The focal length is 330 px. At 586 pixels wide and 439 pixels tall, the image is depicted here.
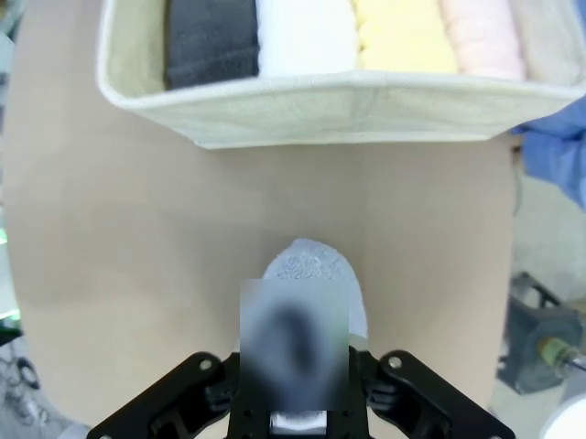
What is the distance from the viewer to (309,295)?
9.4 centimetres

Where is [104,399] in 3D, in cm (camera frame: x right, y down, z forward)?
(-24.4, 22.2, 33.9)

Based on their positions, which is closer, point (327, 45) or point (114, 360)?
point (327, 45)

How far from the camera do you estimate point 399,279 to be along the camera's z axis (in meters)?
0.287

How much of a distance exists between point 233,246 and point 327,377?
220 mm

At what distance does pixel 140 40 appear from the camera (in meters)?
0.180

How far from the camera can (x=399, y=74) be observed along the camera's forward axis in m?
0.131

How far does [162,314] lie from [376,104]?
277 millimetres

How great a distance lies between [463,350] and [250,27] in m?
0.345

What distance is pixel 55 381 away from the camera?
0.347 meters

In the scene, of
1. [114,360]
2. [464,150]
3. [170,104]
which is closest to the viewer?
[170,104]

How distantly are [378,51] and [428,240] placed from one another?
0.551 ft

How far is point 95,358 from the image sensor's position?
13.02 inches

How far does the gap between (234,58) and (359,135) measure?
111mm

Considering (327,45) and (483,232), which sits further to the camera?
(483,232)

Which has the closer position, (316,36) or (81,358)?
(316,36)

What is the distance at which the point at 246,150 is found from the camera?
28.6 centimetres

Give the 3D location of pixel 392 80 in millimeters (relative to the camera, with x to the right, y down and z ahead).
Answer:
(43, -65, 132)

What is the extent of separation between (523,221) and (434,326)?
119.0 cm

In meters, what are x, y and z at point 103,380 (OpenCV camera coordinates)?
(-0.236, 0.191, 0.334)

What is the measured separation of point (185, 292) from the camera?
0.307 metres

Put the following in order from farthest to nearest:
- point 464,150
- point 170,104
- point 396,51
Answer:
1. point 464,150
2. point 396,51
3. point 170,104

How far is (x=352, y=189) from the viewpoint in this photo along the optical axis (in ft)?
0.924
